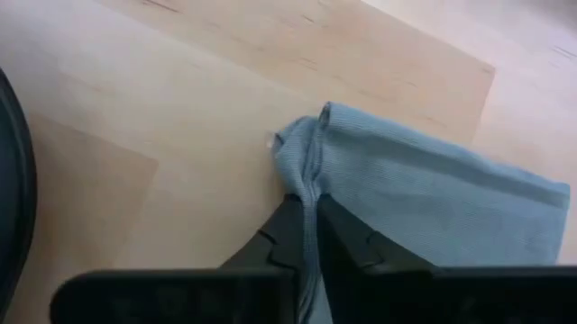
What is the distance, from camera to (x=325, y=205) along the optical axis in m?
0.094

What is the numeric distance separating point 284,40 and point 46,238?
0.337ft

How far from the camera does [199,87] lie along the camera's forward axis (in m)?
0.100

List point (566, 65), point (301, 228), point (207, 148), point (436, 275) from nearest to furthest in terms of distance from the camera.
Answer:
point (436, 275), point (301, 228), point (207, 148), point (566, 65)

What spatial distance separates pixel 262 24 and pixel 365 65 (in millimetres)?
41

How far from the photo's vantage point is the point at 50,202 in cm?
9.3

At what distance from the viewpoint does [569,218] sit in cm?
12.8

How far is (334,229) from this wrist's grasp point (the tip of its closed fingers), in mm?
30

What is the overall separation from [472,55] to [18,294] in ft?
0.596

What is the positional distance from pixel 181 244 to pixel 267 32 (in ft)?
0.261

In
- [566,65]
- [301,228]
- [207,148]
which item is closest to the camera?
[301,228]

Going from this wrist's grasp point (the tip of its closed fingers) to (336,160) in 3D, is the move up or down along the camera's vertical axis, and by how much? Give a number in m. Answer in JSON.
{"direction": "up", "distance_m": 0.018}

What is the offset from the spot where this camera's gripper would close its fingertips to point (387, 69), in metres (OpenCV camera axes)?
(0.028, -0.053, 0.002)

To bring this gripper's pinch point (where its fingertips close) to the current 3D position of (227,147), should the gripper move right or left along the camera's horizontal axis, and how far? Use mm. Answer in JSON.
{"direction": "left", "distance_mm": 31}

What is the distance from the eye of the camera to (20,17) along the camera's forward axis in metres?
0.092

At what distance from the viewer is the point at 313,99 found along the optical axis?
107 mm

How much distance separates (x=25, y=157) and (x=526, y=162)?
0.571ft

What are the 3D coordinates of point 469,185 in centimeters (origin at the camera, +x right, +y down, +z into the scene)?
(7.3, 1.0, 11.6)

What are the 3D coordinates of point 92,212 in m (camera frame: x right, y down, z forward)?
(-0.063, 0.017, 0.095)

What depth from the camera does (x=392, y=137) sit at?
0.355ft

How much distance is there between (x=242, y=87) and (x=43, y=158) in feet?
0.223

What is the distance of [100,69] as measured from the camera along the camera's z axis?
0.095 meters

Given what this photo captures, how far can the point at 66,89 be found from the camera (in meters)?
0.094

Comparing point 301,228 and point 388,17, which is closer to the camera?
point 301,228

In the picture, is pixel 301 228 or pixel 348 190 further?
pixel 348 190

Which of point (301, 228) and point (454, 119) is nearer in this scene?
point (301, 228)

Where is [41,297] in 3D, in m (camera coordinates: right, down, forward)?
(-0.078, 0.044, 0.092)
